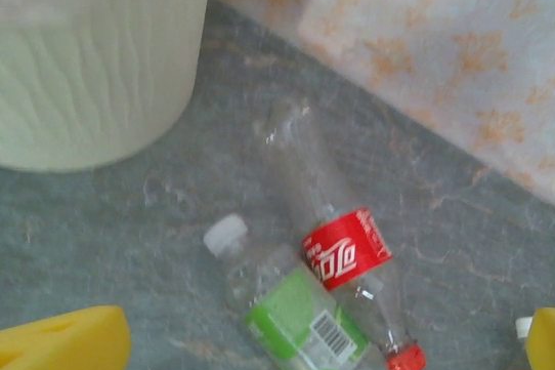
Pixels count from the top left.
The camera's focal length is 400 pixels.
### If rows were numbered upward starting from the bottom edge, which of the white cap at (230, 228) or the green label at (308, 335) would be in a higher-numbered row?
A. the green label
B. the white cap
B

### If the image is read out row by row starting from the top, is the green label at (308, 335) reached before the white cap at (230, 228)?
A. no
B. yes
A

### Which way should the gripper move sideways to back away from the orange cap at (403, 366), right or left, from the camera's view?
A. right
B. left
B

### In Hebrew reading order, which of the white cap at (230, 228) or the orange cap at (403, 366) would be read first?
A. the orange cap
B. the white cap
A

